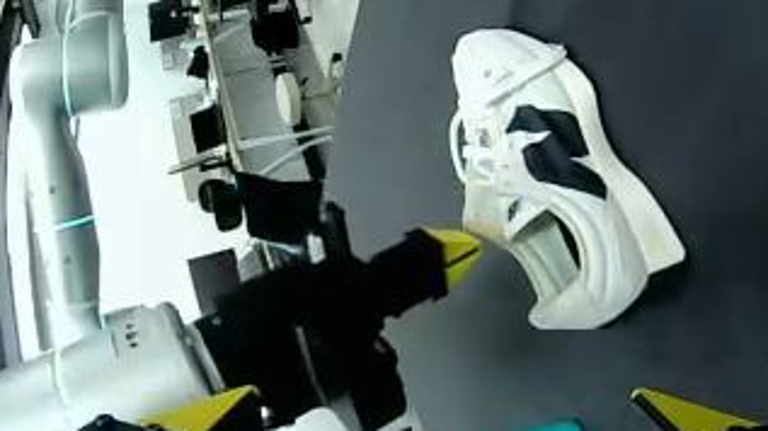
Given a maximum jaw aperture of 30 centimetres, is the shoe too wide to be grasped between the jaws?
Nope
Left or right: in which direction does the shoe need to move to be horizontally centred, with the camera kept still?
Left
